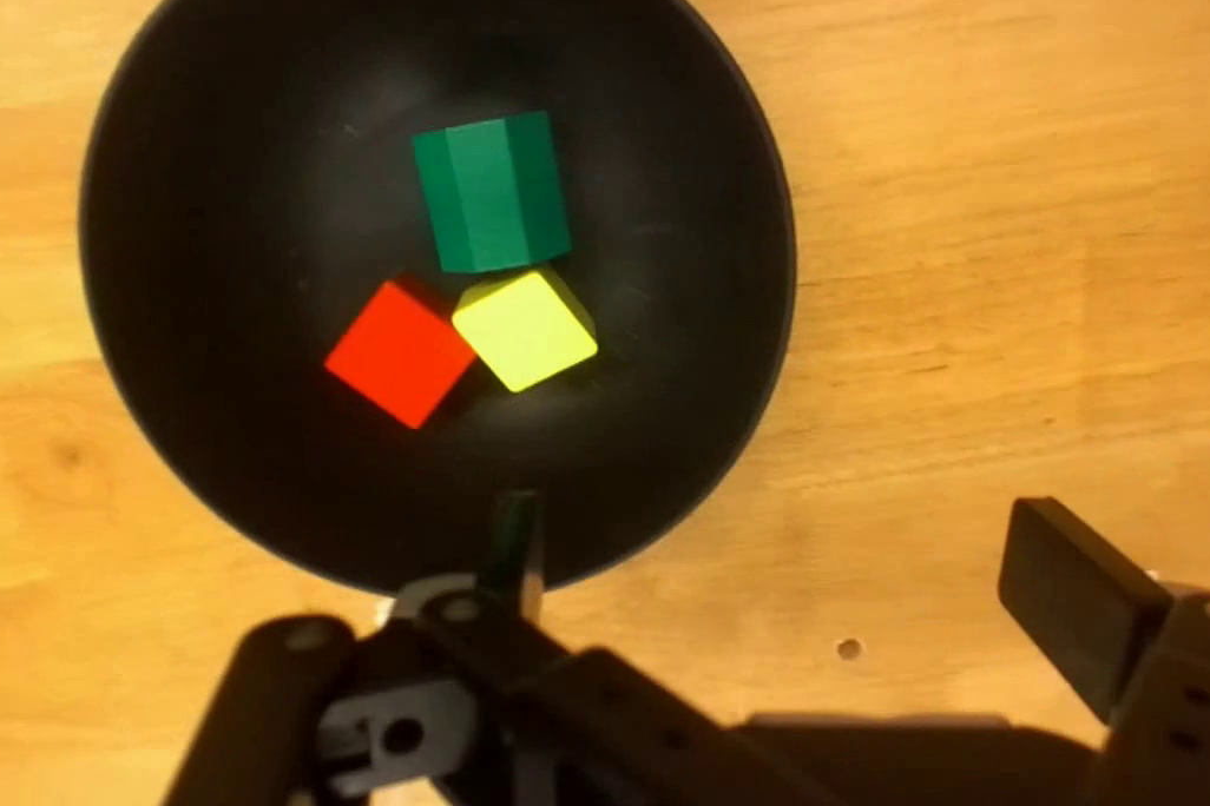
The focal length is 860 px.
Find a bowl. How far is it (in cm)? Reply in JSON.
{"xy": [675, 384], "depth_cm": 26.0}
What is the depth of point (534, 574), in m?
0.139
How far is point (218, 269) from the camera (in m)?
0.245
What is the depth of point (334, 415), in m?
0.268
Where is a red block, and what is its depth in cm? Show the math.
Position in the image: (402, 354)
Opposite edges: (356, 317), (450, 390)
Apparent size = sqrt((450 - 356)^2 + (390 - 317)^2) = 119 px
Actual size ≈ 3.4 cm
Distance = focal length * actual size / apparent size = 860 * 3.4 / 119 = 24.6 cm
